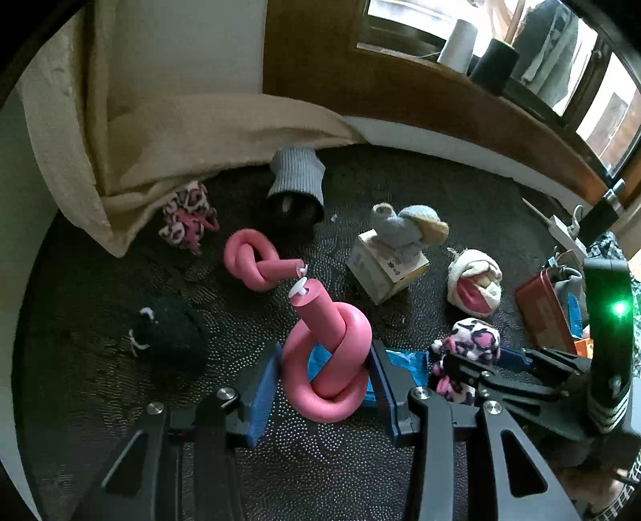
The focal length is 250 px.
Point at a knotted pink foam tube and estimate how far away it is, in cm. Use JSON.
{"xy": [339, 326], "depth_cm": 11.0}
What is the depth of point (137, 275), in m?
0.198
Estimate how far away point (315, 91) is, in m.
0.263
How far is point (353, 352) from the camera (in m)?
0.110
